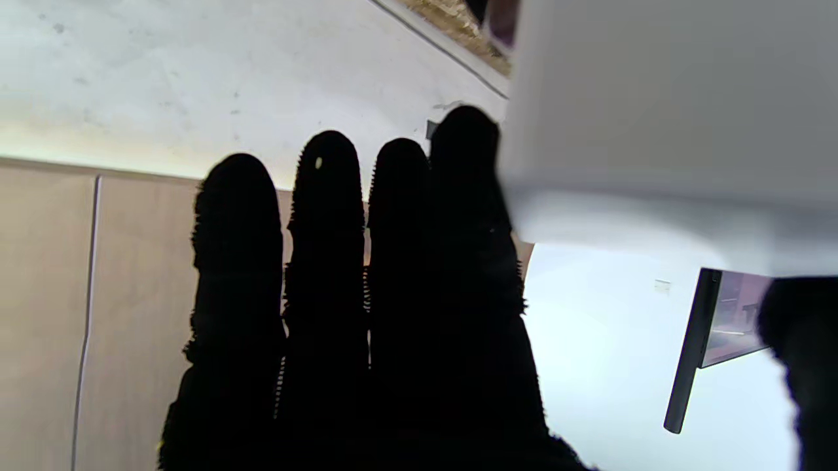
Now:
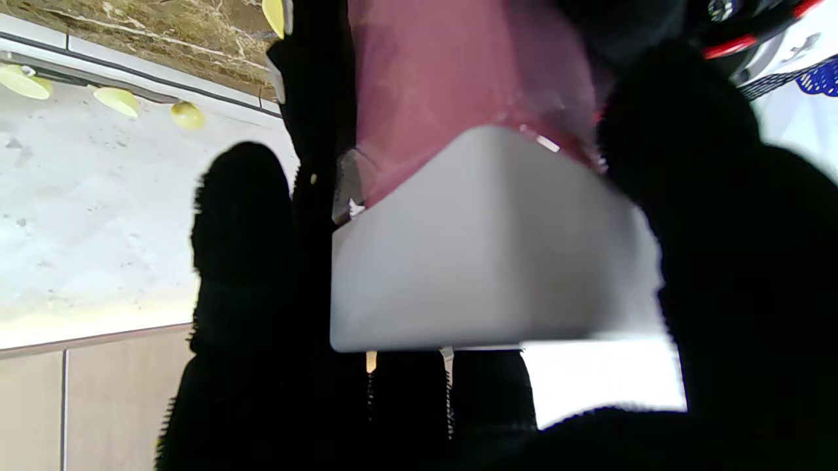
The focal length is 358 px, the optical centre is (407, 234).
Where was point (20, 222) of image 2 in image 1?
[57, 27]
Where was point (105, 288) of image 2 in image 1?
[141, 123]
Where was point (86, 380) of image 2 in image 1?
[117, 212]
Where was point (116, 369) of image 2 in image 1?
[146, 209]
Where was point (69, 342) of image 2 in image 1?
[103, 171]
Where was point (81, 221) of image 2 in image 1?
[121, 43]
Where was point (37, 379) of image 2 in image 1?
[69, 199]
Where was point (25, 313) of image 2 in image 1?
[59, 128]
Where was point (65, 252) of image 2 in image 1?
[102, 74]
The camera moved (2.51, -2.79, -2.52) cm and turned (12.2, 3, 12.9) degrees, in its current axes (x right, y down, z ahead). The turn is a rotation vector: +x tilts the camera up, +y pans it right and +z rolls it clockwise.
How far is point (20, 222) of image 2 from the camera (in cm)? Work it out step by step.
In image 1: (57, 27)
Lens distortion: too large to triangulate
Depth ≈ 32.7 cm
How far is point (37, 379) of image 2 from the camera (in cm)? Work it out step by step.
In image 1: (69, 199)
Lens distortion: too large to triangulate
Depth ≈ 31.2 cm
